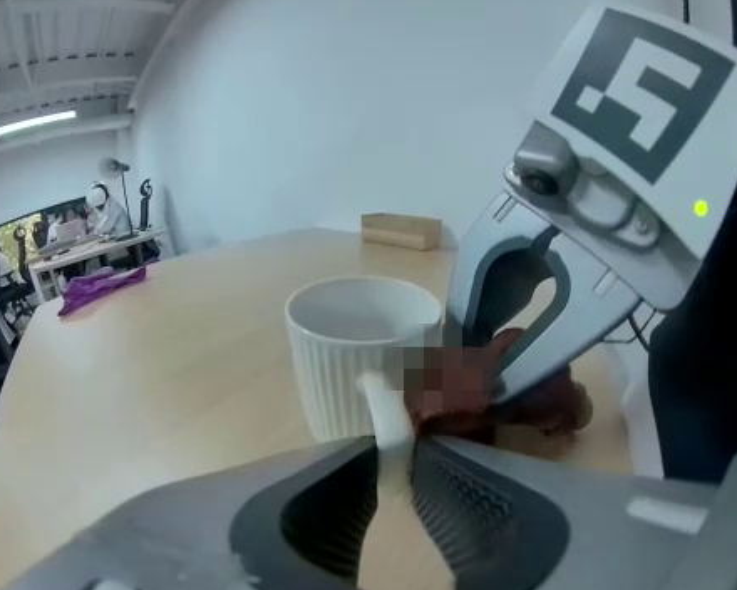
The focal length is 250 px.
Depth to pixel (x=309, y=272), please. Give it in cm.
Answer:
51.1 cm
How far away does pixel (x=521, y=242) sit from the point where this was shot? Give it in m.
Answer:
0.117 m
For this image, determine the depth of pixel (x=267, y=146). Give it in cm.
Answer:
113.7 cm
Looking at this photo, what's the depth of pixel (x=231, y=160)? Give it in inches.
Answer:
53.2 in
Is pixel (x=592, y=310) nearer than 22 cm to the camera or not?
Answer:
yes
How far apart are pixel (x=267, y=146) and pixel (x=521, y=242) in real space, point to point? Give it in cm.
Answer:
138.3 cm
